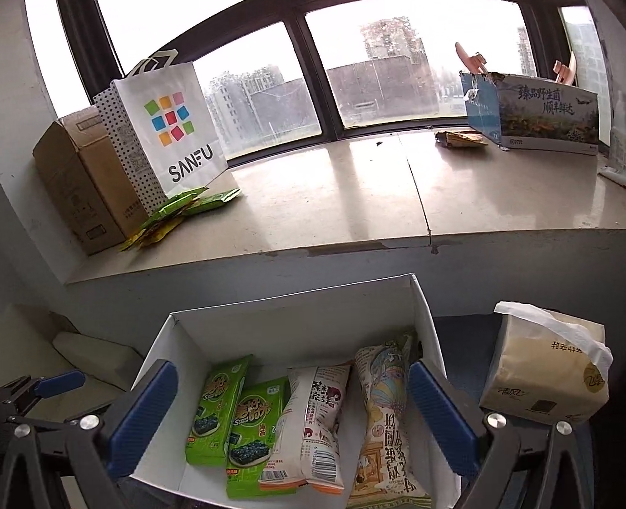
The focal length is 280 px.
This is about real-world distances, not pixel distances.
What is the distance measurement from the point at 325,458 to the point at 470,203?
0.332 m

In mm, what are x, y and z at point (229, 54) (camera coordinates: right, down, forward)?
(-238, -629, 673)

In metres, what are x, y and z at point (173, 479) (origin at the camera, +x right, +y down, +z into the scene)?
(-0.159, 0.259, 0.215)

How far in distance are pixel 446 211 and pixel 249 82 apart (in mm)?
725

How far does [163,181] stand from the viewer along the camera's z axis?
2.020 ft

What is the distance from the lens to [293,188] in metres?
0.504

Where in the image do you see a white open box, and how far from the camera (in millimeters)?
(160, 345), 274 millimeters

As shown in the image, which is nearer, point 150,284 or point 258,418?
point 258,418

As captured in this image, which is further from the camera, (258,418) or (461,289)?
(461,289)

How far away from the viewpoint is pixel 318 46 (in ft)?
2.066

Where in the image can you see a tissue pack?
(545, 368)

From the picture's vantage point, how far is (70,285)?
553 mm

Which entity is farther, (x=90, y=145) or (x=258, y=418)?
(x=90, y=145)

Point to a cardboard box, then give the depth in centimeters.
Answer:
(82, 182), 50.5 centimeters

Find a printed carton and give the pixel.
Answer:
(541, 114)

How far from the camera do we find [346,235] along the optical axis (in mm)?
325

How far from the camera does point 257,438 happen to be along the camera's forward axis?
251mm

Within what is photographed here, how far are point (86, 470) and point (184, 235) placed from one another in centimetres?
49.8

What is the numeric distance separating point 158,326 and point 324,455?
0.479 metres

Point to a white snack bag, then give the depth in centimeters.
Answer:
(318, 422), 23.1 centimeters

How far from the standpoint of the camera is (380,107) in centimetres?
71.5

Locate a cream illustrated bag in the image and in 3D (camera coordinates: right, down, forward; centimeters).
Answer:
[386, 422], at (6.7, 14.2, 20.2)

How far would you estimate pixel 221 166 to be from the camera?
2.778 ft
